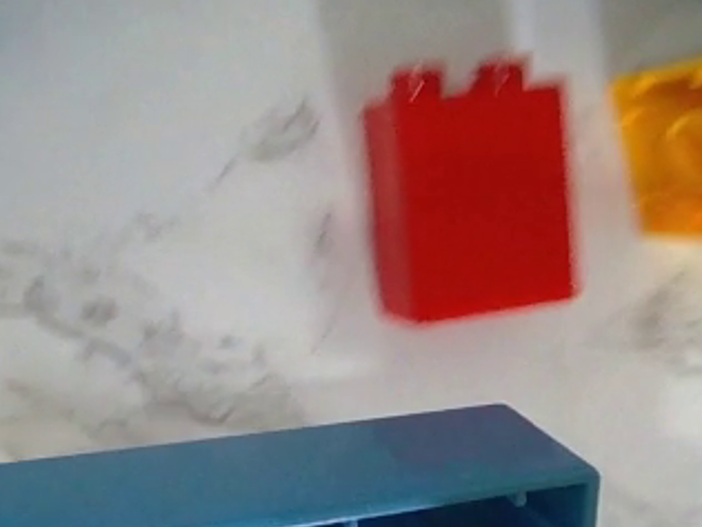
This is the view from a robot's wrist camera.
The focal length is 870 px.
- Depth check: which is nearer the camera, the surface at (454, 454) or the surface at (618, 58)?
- The surface at (454, 454).
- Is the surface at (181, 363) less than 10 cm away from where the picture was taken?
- No.
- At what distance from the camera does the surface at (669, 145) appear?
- 16.8 cm.
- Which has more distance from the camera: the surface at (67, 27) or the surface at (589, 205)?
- The surface at (589, 205).
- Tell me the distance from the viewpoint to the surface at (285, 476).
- 9.0 cm.
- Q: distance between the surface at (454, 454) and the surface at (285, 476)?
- 1.8 cm.
